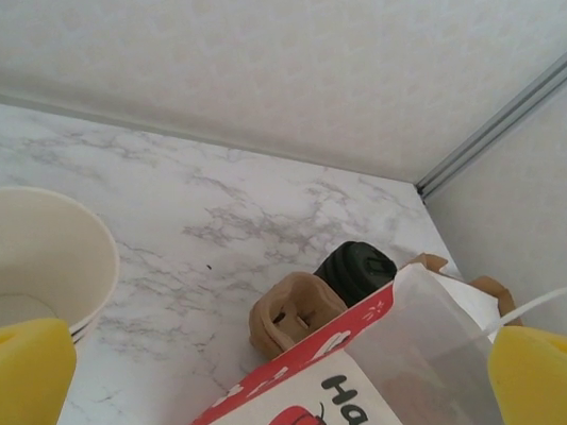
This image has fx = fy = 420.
Measure the straight-line distance from the surface at 540,170 to the red-and-white paper bag at pixel 290,424.
A: 0.497m
B: 0.749m
B: 0.749m
Find the real distance, not the image one, between the surface at 151,364 and the surface at 427,56.
A: 0.581m
B: 1.245m
A: 0.581m
How long would a straight line from the surface at 515,321 to the surface at 371,379 be?
A: 0.773m
B: 0.263m
C: 0.540m
D: 0.377m
C: 0.540m
